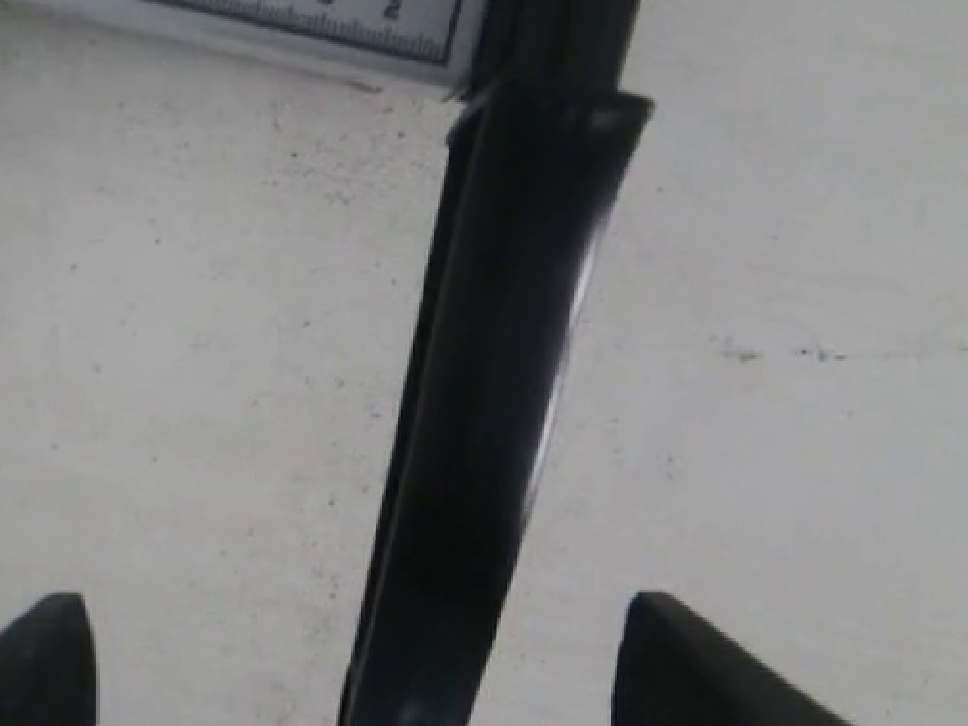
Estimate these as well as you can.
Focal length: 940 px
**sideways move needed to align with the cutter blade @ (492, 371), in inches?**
0.7 inches to the right, approximately.

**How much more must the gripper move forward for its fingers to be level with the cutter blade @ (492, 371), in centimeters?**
Looks like 1.0 centimeters.

